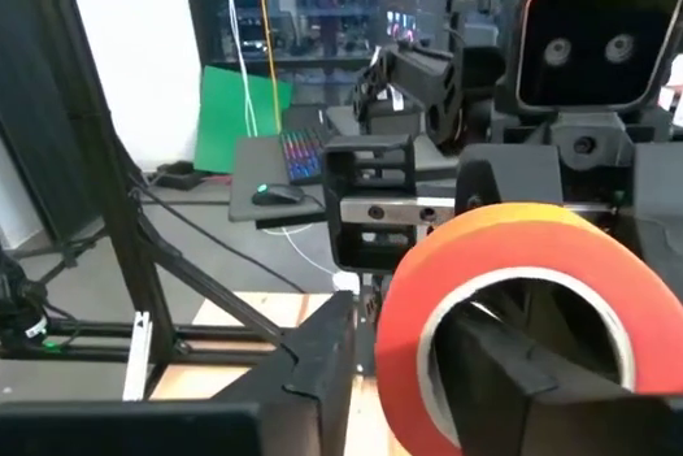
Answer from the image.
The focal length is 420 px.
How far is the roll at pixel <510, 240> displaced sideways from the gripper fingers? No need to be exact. Right 2 cm
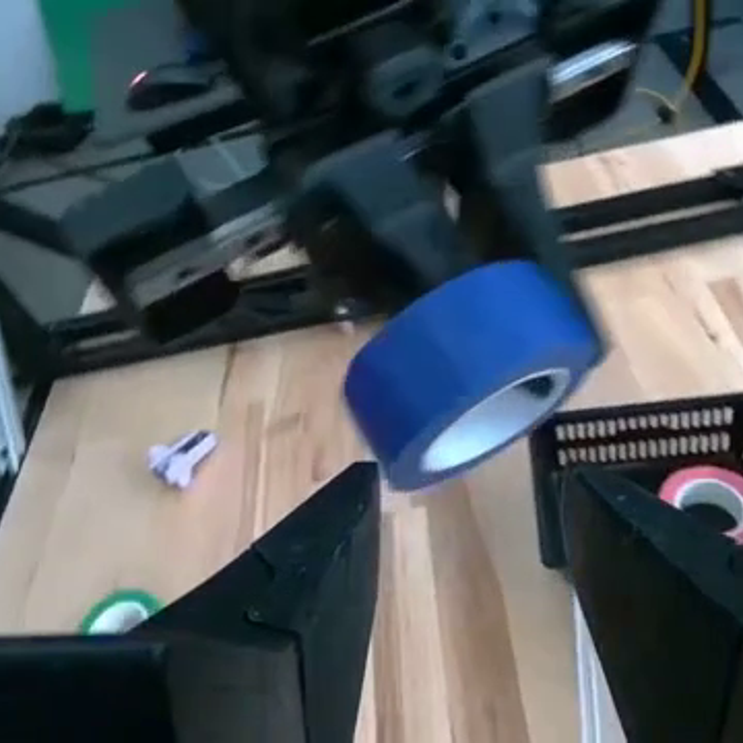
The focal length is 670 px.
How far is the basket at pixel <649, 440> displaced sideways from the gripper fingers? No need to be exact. Right 15 cm
